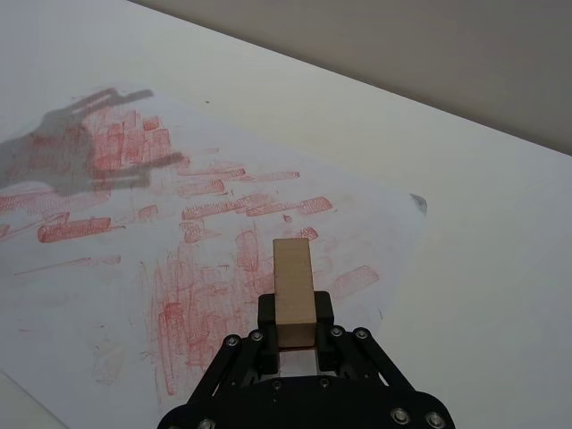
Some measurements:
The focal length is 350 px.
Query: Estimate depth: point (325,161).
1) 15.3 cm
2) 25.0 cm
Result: 2)
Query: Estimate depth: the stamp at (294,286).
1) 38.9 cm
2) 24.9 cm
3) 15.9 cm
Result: 3)
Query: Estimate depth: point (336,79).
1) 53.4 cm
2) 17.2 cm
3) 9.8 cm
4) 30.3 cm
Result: 4)
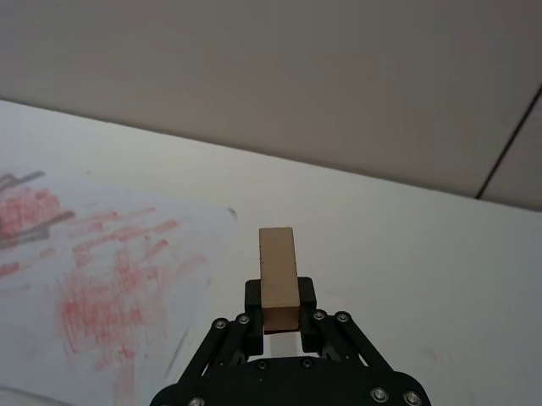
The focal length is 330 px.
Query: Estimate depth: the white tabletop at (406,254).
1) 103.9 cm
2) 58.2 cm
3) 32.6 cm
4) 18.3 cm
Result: 3)
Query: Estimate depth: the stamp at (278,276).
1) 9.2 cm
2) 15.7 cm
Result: 2)
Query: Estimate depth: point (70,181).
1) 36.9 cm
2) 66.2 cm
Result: 1)
